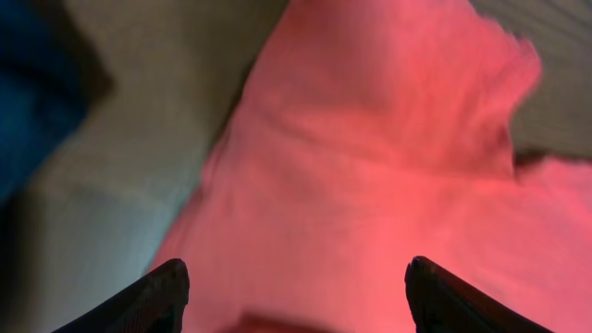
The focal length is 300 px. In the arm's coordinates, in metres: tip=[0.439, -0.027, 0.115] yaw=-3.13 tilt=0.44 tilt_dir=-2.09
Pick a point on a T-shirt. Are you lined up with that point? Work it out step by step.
T-shirt: at (363, 178)
Where the gripper would land: (256, 200)
Error right in the picture: about 0.081 m
Error up in the picture: about 0.015 m
Picture right, in the arm's axes = (cos(yaw), sin(yaw)) = (cos(-3.13), sin(-3.13)) = (-1.000, -0.012)
Picture up, in the arm's axes = (-sin(yaw), cos(yaw)) = (0.012, -1.000)
Move = error right * picture right + error up * picture up = 0.081 * (-1.000, -0.012) + 0.015 * (0.012, -1.000) = (-0.081, -0.016) m
Target = tip + move = (0.439, -0.027) + (-0.081, -0.016) = (0.358, -0.043) m
Distance to move = sqrt((-0.081)^2 + (-0.016)^2) = 0.083 m
Lined up (within 0.02 m)? 0.083 >= 0.02, so no
